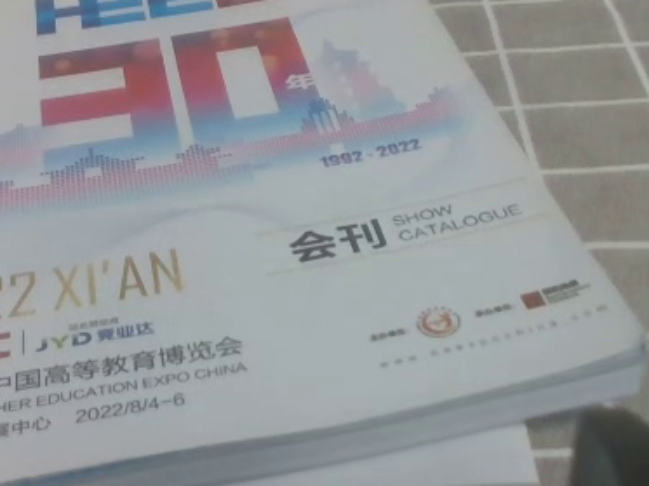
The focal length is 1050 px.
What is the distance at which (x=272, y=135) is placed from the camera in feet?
1.15

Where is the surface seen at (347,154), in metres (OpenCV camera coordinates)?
(0.007, -0.029, 0.342)

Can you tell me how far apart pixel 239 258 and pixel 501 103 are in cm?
13.5

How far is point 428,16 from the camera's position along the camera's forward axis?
404 millimetres

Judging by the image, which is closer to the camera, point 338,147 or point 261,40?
point 338,147

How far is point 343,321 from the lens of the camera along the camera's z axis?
28.5 centimetres

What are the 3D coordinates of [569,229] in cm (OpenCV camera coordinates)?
(6.9, -0.4, 30.6)

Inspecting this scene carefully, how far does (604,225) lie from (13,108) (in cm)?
20.4

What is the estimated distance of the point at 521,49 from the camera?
0.42 meters

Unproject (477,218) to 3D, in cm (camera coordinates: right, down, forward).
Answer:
(4.5, -0.7, 31.4)

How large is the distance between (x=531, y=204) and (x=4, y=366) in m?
0.16

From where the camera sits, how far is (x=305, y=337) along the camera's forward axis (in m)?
0.28

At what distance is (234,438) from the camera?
25.7 cm

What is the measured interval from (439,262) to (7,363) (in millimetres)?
123

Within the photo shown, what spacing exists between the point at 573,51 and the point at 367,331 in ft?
0.61

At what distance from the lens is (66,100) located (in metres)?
0.37

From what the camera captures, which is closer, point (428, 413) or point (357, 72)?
point (428, 413)

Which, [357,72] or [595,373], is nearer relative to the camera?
[595,373]

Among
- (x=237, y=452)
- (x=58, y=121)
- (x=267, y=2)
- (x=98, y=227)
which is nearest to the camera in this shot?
(x=237, y=452)

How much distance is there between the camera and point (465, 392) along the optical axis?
264 millimetres

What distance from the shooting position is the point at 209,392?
0.27 meters

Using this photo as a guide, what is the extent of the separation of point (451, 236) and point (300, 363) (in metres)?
0.06

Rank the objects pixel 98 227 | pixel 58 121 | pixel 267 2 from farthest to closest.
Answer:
pixel 267 2
pixel 58 121
pixel 98 227
